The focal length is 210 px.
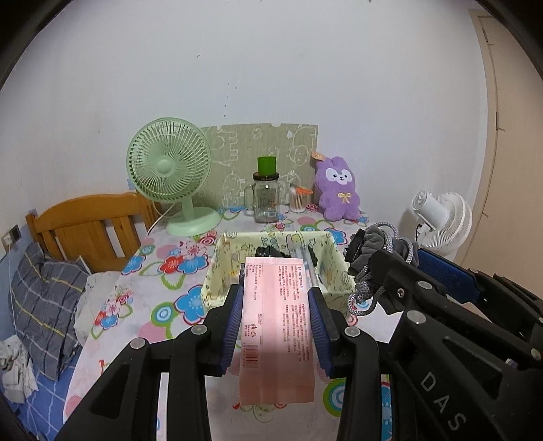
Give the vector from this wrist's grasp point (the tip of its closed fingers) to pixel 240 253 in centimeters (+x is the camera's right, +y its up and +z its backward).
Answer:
(-5.8, 0.6, -23.5)

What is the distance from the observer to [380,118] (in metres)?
0.603

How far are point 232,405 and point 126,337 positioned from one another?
8.41 inches

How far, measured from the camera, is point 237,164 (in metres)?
0.648

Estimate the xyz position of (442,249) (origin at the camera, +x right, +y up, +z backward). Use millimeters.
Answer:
(651, -48, -609)

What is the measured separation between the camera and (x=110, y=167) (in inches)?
22.05

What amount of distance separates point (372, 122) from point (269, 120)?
373mm

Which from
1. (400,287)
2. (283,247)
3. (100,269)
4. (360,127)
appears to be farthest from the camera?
(100,269)

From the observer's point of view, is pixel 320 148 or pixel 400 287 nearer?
pixel 400 287

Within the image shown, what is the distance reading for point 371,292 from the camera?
0.370 feet

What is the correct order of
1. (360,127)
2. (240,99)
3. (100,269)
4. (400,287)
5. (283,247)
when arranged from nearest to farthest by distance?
1. (400,287)
2. (283,247)
3. (240,99)
4. (360,127)
5. (100,269)

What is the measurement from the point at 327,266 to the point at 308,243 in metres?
0.053

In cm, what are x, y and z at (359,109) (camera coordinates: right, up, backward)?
(30.1, 44.6, -58.4)

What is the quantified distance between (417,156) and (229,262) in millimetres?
855

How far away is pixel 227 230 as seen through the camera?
0.573 m

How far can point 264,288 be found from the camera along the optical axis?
121mm

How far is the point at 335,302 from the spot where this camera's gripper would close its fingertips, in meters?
0.137

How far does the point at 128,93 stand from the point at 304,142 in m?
0.646

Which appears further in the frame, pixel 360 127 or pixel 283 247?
pixel 360 127

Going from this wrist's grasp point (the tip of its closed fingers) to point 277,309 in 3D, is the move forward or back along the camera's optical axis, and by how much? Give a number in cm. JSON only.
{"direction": "back", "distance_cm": 1.9}

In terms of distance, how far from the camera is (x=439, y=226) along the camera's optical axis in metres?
0.636

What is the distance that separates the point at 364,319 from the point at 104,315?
1.587 ft

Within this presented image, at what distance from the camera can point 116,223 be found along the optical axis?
0.647 meters

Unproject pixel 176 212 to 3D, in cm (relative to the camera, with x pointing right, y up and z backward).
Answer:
(-34.2, 8.7, -68.0)

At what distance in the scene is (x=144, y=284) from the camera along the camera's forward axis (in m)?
0.374

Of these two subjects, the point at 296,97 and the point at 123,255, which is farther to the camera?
the point at 123,255

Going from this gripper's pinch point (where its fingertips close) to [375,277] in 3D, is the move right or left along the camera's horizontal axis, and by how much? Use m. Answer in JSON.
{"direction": "right", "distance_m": 0.057}
